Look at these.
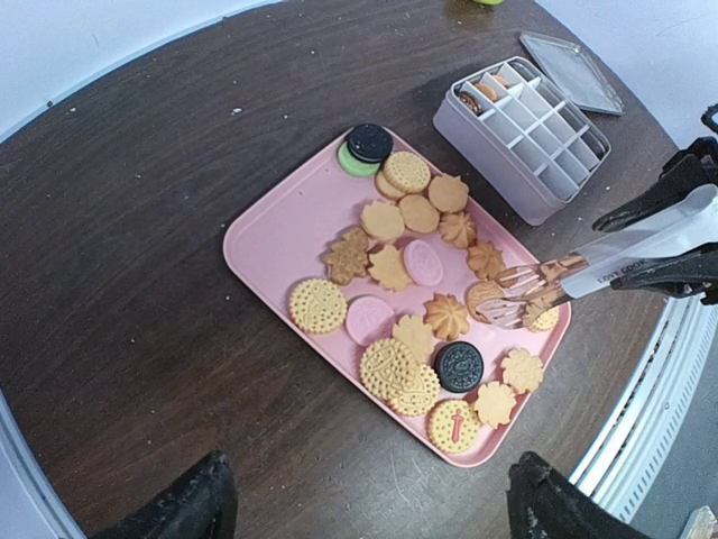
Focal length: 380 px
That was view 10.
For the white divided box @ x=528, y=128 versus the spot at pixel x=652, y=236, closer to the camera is the spot at pixel x=652, y=236.
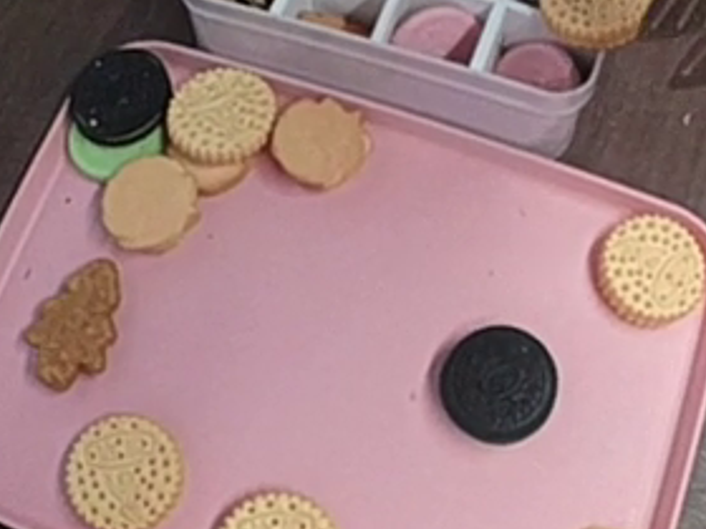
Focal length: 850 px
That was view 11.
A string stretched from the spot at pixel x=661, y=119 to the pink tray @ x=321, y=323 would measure 18.6 centimeters.
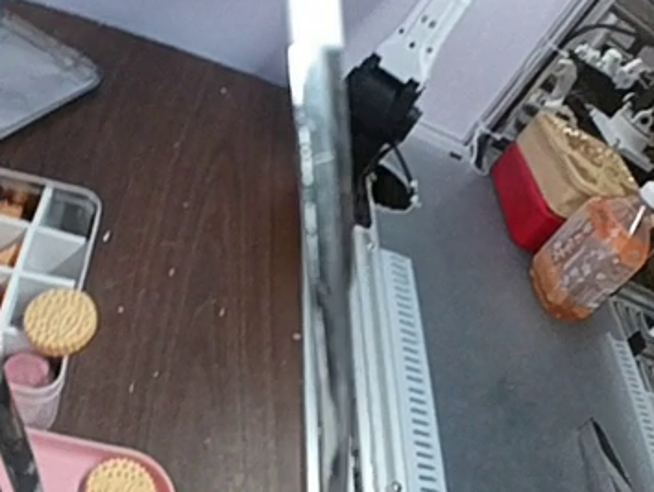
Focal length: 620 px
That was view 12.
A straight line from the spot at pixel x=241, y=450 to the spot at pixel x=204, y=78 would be 48.7 centimeters long.
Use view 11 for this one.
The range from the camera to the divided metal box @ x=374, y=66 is 34.3 centimeters.
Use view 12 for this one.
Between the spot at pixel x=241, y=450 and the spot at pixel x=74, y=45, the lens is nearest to the spot at pixel x=241, y=450.
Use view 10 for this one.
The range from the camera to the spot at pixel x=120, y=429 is 25.0 centimeters.
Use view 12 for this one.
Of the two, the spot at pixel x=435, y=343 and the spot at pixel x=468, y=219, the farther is the spot at pixel x=468, y=219.
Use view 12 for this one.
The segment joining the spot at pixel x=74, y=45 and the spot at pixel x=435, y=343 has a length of 53.2 centimeters.
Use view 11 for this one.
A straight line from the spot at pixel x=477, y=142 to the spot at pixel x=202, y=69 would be 13.0 centimeters long.
